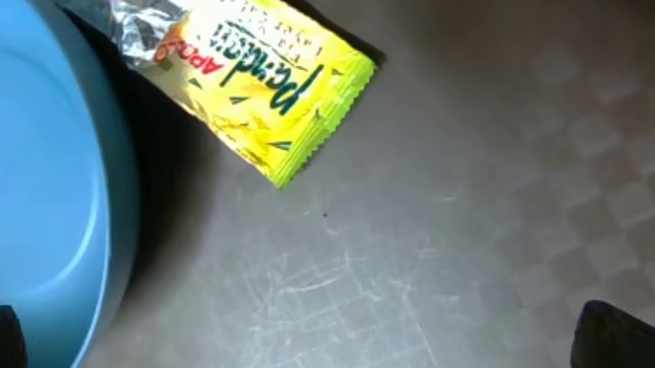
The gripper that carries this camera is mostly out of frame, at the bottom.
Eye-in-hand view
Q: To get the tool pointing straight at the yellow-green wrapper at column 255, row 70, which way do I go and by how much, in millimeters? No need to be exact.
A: left: 12, up: 9
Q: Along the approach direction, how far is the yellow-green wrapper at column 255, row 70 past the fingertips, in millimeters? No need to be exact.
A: 133
